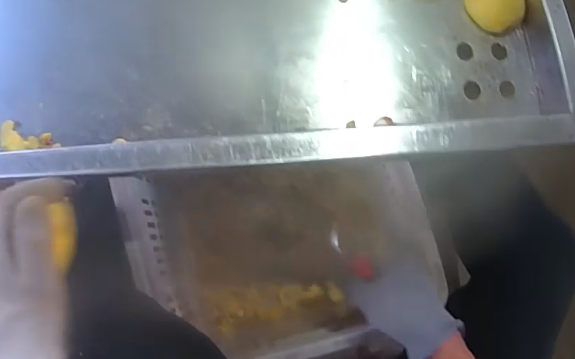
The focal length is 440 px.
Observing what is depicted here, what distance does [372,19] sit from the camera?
15.99 inches

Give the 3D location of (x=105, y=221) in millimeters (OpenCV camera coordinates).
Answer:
(-221, 54, 498)

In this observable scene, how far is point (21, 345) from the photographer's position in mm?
245

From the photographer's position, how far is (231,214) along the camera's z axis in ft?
2.358

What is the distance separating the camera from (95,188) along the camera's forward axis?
51.0cm

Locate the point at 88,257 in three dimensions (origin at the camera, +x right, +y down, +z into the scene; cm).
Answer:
(-23.0, 9.6, 46.9)

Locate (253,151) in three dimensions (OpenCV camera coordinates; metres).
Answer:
(-0.027, -0.022, 0.339)

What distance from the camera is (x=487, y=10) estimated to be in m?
0.372

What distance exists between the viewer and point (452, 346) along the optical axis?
1.118ft

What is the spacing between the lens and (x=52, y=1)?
0.432 m

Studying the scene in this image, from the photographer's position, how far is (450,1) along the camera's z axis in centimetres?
40.3

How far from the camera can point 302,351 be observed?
0.485m
